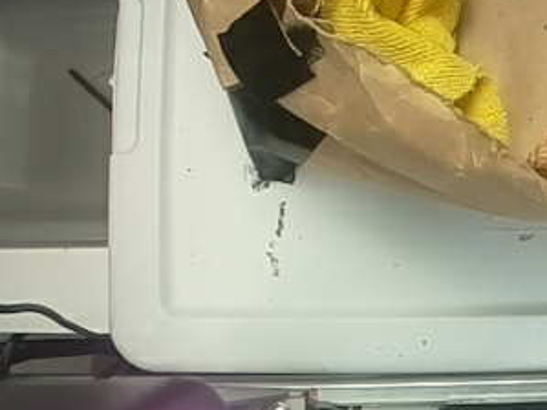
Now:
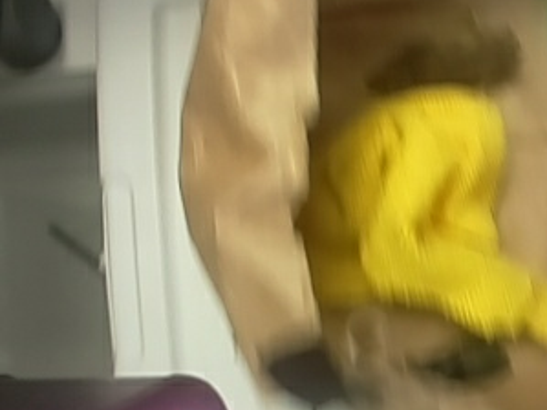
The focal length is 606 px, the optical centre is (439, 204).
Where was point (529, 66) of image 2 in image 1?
out of view
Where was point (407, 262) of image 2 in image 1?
[362, 28]
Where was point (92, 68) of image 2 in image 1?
out of view
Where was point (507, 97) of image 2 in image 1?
out of view
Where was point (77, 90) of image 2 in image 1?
out of view
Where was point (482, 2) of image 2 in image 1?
out of view
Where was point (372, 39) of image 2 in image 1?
out of view
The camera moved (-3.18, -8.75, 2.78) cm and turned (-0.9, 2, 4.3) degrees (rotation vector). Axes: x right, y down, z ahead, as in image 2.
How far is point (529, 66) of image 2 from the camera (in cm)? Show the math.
Same point in image 1: out of view, so can't triangulate
Depth by eye ≈ 27.7 cm
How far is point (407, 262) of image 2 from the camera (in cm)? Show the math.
Same point in image 1: (362, 28)
Lens distortion: small
With the camera's turn undone = (362, 28) rotated by (0.9, -2, -4.3) degrees = (327, 24)
Shift in y = 24 − 262 = -238 px
Pixels from centre = 24 − 204 = -180 px
Depth = (focal length × move down − pixels from centre × move ahead) ÷ shift = (606 × (-8.75) − (-180) × 2.78) ÷ (-238) = (-5302.5 − (-500.4)) ÷ (-238) = -4802.1 ÷ (-238) = 20.2 cm
